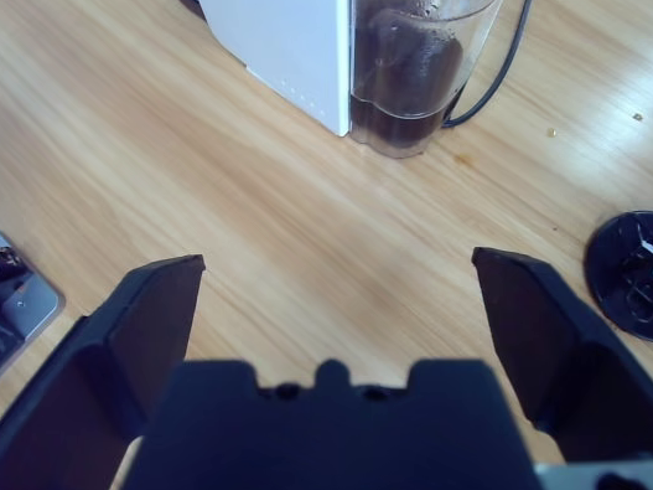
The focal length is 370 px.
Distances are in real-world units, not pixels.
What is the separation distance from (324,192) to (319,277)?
8.0cm

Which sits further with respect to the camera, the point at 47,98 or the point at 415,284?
the point at 47,98

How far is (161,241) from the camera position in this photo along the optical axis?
1.103 feet

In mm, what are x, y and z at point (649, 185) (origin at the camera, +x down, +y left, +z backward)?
(-54, -293, -331)

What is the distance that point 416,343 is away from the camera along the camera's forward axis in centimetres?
29.8

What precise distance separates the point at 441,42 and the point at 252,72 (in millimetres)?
222

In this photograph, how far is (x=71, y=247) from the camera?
0.338 m

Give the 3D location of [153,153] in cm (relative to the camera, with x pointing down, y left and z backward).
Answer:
(-8.8, 16.7, -36.4)

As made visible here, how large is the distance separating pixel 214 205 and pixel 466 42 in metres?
0.235

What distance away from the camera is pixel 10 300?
31.7cm

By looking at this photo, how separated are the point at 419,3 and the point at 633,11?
0.353 m

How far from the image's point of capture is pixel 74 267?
1.089 ft

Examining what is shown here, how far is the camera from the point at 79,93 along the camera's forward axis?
0.390 meters

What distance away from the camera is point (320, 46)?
10.71 inches

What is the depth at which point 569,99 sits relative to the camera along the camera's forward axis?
361mm

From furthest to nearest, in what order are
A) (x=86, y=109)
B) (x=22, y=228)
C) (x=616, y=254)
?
1. (x=86, y=109)
2. (x=22, y=228)
3. (x=616, y=254)

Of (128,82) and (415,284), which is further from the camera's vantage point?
(128,82)

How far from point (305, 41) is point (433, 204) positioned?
167mm

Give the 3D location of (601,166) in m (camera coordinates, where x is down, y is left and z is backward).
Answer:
(-0.071, -0.252, -0.338)

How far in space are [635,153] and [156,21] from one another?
0.498 metres

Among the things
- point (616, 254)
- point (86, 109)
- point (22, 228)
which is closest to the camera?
point (616, 254)

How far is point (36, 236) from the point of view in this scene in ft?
1.125

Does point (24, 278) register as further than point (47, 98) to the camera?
No
